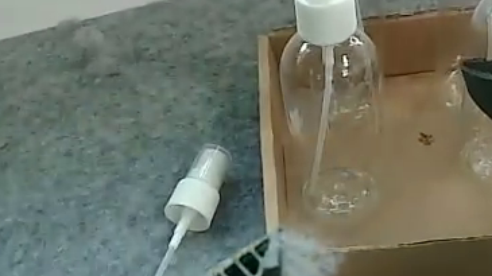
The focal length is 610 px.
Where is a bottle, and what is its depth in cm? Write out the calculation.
Pixel: (330, 69)
Opposite edges: (281, 67), (379, 67)
Apparent span = 379 − 281 = 98 px
Actual span ≈ 3.9 cm
Depth = focal length × actual span / apparent span = 610 × 3.9 / 98 = 24.3 cm
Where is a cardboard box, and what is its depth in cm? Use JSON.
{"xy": [422, 222], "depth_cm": 28.7}
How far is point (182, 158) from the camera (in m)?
0.331
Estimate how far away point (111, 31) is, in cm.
42.2
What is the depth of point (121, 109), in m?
0.363
